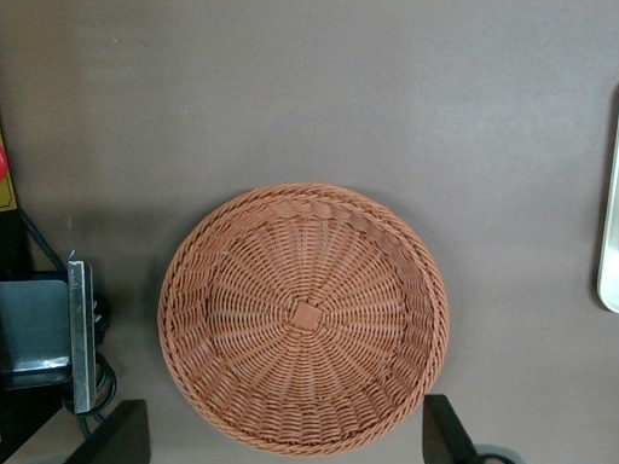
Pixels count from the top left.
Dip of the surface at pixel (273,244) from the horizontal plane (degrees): 3 deg
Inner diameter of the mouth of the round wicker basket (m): 0.274m
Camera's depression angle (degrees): 79 deg
